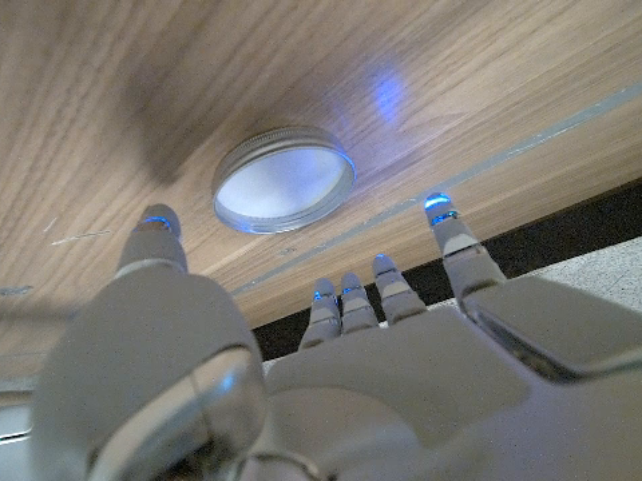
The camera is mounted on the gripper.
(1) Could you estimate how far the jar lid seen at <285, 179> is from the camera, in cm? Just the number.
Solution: 17.5
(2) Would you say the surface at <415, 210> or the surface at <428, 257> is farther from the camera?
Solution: surface at <428, 257>
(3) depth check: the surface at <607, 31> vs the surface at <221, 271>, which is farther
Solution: surface at <221, 271>
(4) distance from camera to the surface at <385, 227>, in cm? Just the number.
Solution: 30.6
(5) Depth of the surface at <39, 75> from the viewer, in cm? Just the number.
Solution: 9.0
